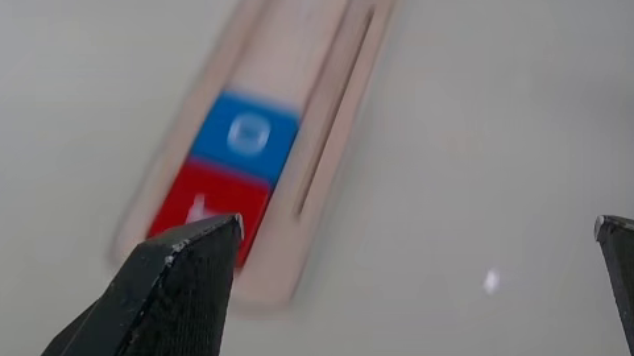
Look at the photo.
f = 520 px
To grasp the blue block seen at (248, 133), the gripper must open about 3.2 cm.
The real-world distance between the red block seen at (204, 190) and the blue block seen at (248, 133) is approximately 2.7 cm.
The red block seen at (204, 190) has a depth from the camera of 17.2 cm.
